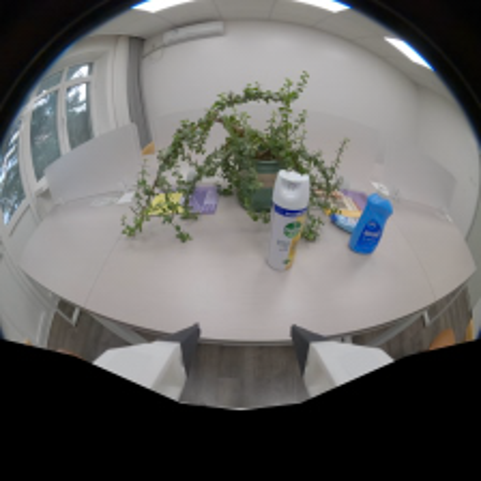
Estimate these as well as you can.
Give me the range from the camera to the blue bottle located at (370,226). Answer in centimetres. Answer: 37.5
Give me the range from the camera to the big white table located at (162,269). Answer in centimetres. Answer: 41.5
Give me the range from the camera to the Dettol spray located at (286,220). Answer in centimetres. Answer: 31.5
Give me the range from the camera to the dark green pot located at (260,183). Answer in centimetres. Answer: 39.8
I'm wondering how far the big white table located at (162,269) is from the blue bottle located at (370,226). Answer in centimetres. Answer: 51.3
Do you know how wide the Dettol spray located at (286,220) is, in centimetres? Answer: 5.7
